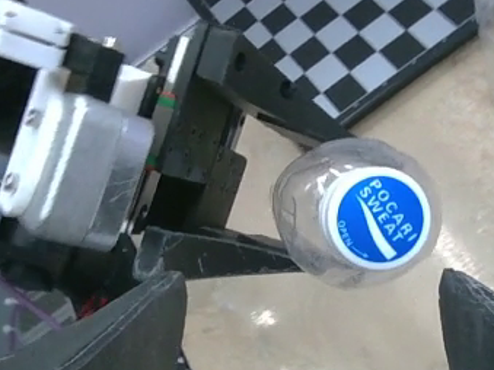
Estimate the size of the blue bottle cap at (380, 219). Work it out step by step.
Real size ≈ 3.0 cm
Endpoints: (321, 219), (432, 219)
Apparent size = 432 − 321 = 111 px
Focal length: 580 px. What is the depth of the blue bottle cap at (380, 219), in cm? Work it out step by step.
Depth = focal length × real size / apparent size = 580 × 3.0 / 111 = 15.7 cm
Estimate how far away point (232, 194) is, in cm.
29.7
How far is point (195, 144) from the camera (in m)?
0.23
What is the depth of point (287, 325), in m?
0.51
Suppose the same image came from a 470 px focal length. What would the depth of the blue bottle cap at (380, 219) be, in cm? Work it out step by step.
Depth = focal length × real size / apparent size = 470 × 3.0 / 111 = 12.7 cm
